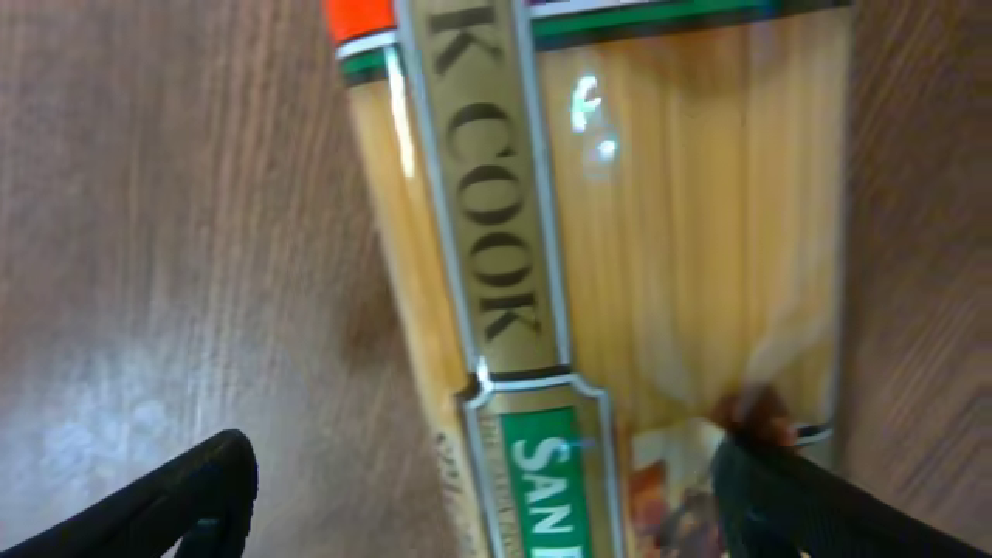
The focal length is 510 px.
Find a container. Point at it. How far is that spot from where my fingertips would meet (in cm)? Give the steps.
Where the fingertips would meet: at (490, 458), depth ≈ 9.5 cm
Container: at (600, 138), depth ≈ 7.0 cm
Ahead = object depth - fingertip depth = 7.0 - 9.5 = -2.5 cm
Right of the fingertips ≈ 1.6 cm
Down from the fingertips ≈ -5.3 cm
Straight-line distance = √(ahead² + right² + down²) = √((-2.5)² + 1.6² + (-5.3)²) = 6.1 cm
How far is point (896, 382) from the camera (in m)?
0.125
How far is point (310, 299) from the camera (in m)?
0.110
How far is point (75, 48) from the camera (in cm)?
9.2
